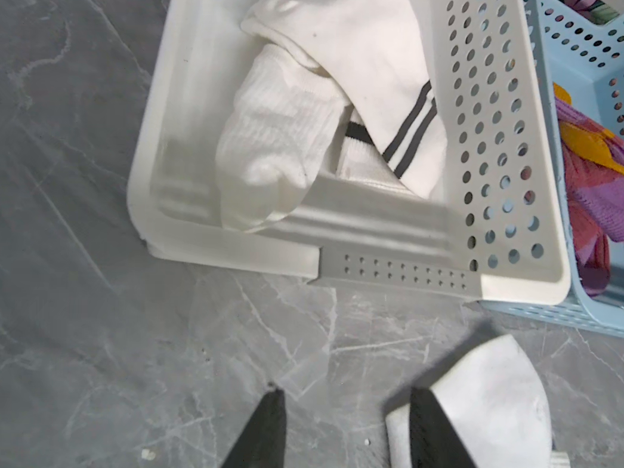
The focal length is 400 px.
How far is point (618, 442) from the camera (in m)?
0.305
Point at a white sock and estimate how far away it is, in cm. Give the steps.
Pixel: (284, 119)
Edges: (225, 125), (319, 166)
Size in the image = √((319 - 225)² + (166 - 125)²) = 103 px
Physical size ≈ 5.4 cm
Distance = focal length × physical size / size in the image = 400 × 5.4 / 103 = 21.0 cm
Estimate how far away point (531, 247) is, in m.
0.229
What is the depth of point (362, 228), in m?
0.255
